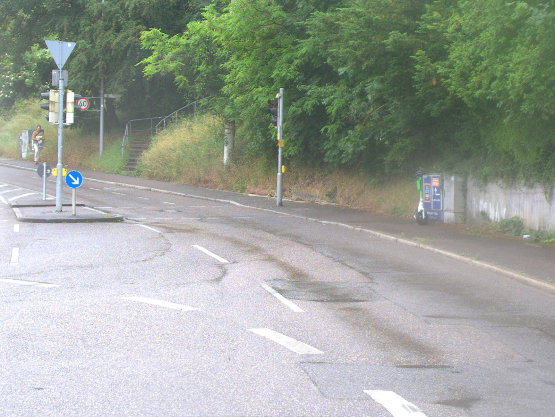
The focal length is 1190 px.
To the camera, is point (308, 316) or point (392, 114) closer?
point (308, 316)

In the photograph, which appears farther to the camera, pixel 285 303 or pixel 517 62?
pixel 517 62

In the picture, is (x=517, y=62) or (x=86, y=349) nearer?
(x=86, y=349)

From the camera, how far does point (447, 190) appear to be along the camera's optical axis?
1082 inches

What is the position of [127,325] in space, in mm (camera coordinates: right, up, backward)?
(-1486, -1150, -11765)

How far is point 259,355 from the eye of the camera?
10024 millimetres

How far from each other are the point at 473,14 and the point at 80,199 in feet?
47.1

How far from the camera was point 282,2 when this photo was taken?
35.0 m

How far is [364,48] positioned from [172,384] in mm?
18365

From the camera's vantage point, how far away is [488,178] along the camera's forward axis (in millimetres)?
25543

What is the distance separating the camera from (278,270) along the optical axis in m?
17.4

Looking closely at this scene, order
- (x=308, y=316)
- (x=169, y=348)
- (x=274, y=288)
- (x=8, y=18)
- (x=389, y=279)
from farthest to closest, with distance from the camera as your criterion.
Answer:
1. (x=8, y=18)
2. (x=389, y=279)
3. (x=274, y=288)
4. (x=308, y=316)
5. (x=169, y=348)

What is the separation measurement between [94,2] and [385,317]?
1652 inches

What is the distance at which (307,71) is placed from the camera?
3420cm

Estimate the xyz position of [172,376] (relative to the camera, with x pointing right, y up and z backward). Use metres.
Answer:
(-0.81, -1.27, -9.11)

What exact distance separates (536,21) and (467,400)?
12.8m

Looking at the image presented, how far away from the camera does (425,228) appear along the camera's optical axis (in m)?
25.6

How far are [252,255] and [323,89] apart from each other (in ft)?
41.3

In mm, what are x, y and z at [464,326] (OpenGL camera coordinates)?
(1905, -1194, -12159)

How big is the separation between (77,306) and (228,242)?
9.04 m

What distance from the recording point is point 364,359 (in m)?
10.0

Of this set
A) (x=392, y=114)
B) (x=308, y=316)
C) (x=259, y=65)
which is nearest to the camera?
(x=308, y=316)

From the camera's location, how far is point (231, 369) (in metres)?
9.42
